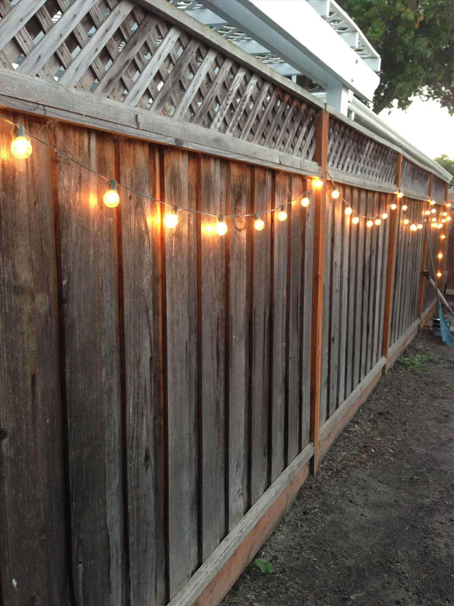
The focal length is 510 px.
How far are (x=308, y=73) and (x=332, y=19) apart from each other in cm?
48

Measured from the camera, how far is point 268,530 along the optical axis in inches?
130

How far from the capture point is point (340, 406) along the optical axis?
4836 mm

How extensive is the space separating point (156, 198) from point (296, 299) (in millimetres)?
1772

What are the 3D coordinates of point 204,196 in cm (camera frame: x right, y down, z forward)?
(-10, -48, 231)

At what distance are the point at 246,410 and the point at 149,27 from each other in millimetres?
1951

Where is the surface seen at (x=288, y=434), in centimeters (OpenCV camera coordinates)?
(42, 91, 352)

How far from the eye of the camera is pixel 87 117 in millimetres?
1558

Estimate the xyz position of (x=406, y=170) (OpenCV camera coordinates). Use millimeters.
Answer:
(2511, -1854, 7094)

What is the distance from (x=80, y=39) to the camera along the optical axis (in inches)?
60.8

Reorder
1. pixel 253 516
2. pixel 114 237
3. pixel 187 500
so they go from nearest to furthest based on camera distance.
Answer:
pixel 114 237, pixel 187 500, pixel 253 516

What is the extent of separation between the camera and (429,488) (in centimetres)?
406

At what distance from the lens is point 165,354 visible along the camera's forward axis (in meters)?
2.09

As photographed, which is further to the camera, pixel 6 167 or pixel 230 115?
pixel 230 115

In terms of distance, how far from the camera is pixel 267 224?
118 inches

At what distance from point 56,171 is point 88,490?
1045 millimetres

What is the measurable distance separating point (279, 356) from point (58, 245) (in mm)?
2012

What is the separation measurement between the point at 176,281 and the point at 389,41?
14.0 metres

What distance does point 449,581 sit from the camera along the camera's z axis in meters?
3.00

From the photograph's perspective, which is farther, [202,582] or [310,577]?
[310,577]

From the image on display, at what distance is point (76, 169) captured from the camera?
1590 mm

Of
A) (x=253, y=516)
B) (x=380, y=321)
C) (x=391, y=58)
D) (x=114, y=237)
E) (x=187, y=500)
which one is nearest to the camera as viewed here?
(x=114, y=237)

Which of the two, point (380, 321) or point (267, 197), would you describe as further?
point (380, 321)
